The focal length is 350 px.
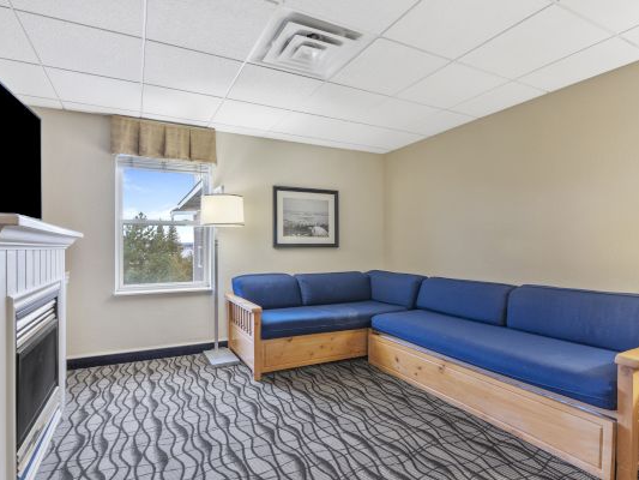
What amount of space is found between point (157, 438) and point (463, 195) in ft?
10.9

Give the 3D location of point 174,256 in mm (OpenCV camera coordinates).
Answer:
(-1523, 169, 3618)

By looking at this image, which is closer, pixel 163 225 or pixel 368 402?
pixel 368 402

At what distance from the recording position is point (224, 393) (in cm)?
268

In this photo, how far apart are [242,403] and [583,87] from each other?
3432 mm

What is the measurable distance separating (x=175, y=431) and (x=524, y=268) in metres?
2.98

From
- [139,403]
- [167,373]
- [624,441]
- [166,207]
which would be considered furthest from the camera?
[166,207]

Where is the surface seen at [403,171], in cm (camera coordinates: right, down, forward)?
(104, -86, 442)

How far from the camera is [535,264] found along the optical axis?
3.02 metres

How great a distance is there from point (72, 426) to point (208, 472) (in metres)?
1.06

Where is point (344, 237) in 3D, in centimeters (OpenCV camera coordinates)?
(31, -4, 447)

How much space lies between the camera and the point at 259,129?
3664 millimetres

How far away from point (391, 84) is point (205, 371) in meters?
2.88

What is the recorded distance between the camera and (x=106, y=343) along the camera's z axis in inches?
127

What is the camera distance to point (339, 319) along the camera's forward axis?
3.27 m

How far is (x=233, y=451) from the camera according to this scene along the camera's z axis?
6.35 ft

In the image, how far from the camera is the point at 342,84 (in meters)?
2.70

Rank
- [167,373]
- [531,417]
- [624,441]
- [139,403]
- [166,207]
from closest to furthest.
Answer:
1. [624,441]
2. [531,417]
3. [139,403]
4. [167,373]
5. [166,207]

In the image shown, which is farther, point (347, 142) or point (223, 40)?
point (347, 142)

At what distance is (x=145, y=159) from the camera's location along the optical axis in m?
3.47

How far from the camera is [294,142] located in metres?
4.14

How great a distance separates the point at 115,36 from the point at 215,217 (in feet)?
5.11

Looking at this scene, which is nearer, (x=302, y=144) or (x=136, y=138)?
(x=136, y=138)
